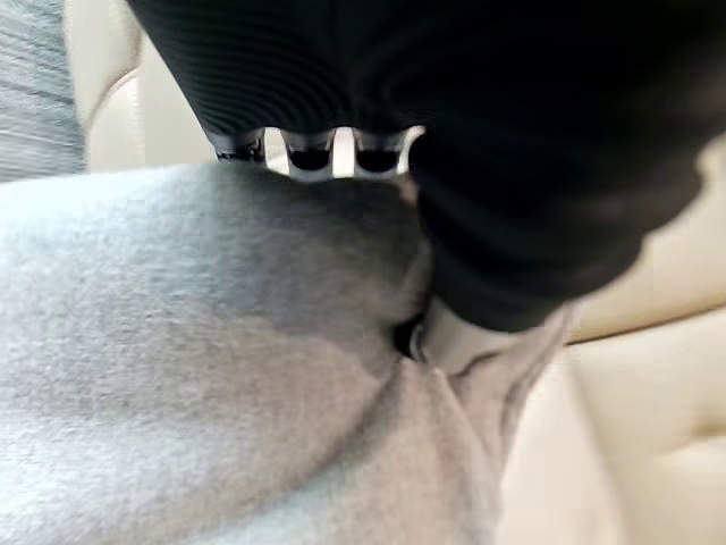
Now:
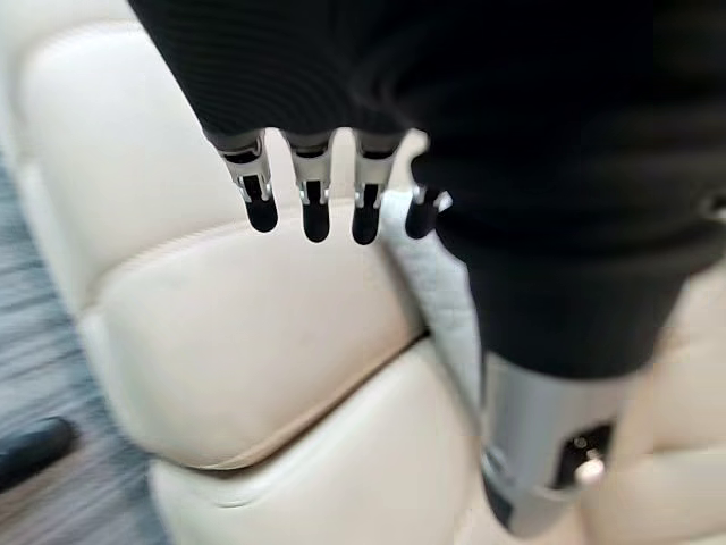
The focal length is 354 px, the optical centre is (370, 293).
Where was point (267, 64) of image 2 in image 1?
on the gripper
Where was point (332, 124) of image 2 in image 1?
on the gripper
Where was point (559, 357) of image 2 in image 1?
on the gripper
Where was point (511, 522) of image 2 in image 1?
on the gripper
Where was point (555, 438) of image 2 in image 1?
moved
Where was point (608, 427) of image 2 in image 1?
on the gripper
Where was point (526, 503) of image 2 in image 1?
moved
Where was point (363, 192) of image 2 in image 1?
moved
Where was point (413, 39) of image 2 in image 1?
on the gripper
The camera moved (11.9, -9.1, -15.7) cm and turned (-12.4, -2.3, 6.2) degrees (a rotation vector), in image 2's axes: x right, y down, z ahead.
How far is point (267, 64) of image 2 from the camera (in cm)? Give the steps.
Same point in image 1: it moves with the camera, so can't triangulate
Estimated depth ≈ 6.6 cm
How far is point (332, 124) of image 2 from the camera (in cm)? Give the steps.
Same point in image 1: it moves with the camera, so can't triangulate
Estimated depth ≈ 8.7 cm
